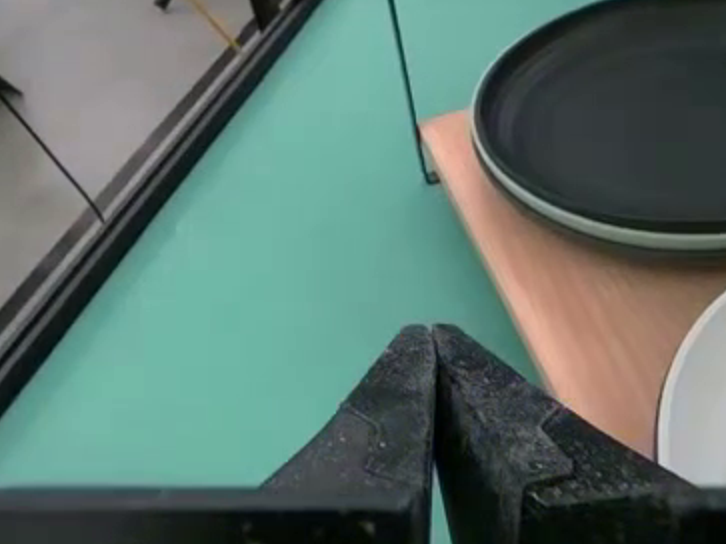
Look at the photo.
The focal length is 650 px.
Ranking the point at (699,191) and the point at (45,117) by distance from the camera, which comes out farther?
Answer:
the point at (45,117)
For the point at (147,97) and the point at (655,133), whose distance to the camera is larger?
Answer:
the point at (147,97)
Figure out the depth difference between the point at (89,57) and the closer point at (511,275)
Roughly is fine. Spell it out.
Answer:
two hundred twenty-nine centimetres
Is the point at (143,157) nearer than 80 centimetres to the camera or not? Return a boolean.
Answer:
false
